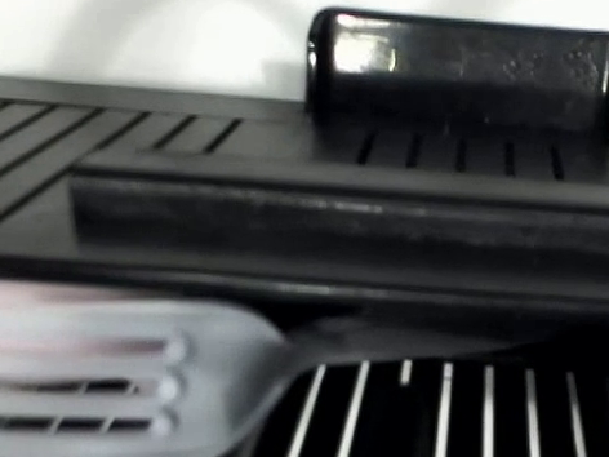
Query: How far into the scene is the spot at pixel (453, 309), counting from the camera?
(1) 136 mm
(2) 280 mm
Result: 1
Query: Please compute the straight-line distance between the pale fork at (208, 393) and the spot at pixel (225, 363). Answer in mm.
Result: 5 mm
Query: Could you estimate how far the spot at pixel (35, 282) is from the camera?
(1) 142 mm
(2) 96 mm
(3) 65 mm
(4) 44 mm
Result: 1
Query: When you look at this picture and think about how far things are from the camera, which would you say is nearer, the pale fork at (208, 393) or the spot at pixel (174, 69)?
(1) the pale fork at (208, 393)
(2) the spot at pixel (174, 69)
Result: 1
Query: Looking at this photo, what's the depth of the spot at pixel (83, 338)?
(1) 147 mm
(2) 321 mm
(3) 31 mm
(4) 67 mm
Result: 1
